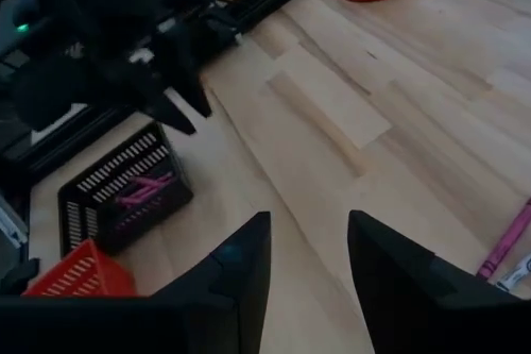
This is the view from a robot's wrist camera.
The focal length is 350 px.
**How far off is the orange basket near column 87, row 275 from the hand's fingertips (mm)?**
351 millimeters, roughly.

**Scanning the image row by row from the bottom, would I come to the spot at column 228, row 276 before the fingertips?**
Yes.

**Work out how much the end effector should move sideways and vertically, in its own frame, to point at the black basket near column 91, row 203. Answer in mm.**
Aligning the claw with the black basket near column 91, row 203 in the end effector's frame takes 251 millimeters left and 149 millimeters down.

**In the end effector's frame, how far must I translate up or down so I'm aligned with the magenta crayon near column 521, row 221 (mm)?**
The TCP, moving up or down in the end effector's frame to center on the magenta crayon near column 521, row 221, needs to go 77 millimeters down.

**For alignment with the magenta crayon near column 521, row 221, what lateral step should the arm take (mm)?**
Roughly 177 millimeters right for the magenta crayon near column 521, row 221.

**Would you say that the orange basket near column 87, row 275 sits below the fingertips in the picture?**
Yes.

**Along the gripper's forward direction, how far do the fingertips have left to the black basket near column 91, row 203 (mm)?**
About 304 millimeters, forward only.

